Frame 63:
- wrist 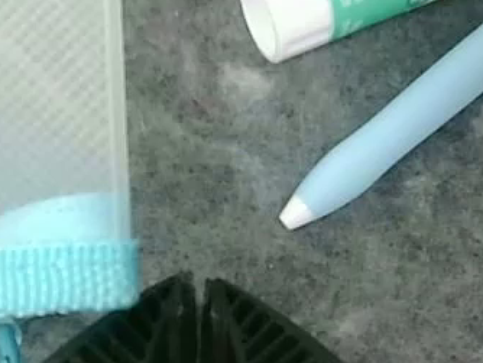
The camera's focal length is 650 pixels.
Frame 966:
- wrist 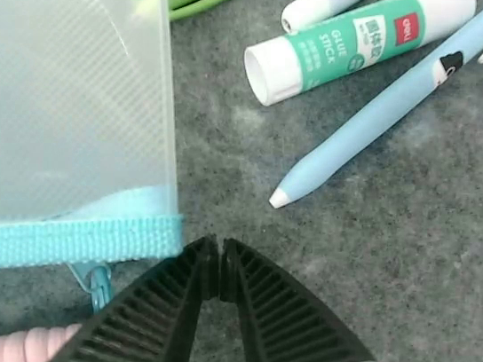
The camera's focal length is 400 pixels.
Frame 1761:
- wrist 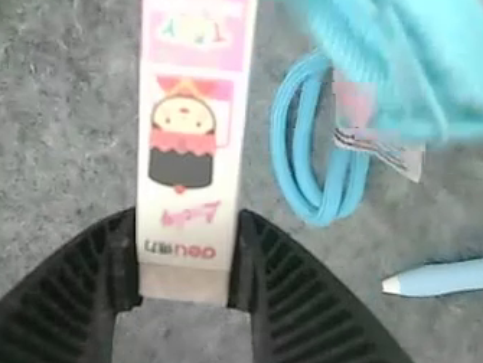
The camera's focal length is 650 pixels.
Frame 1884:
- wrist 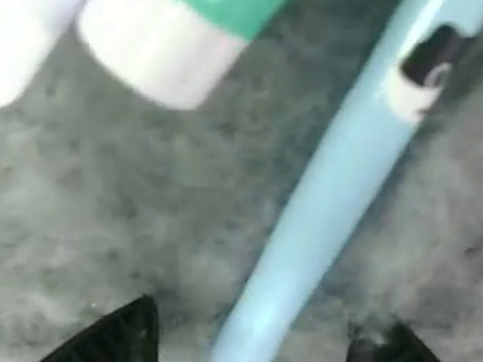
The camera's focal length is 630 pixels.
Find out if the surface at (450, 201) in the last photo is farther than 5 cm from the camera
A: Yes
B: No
A
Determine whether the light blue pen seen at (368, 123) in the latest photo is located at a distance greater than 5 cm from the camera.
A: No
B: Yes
B
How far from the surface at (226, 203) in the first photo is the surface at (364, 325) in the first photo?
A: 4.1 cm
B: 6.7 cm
A
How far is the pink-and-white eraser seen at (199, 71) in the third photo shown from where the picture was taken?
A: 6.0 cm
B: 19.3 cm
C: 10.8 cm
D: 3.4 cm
C
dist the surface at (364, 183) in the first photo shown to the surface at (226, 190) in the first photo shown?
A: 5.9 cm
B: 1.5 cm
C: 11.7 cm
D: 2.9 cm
D
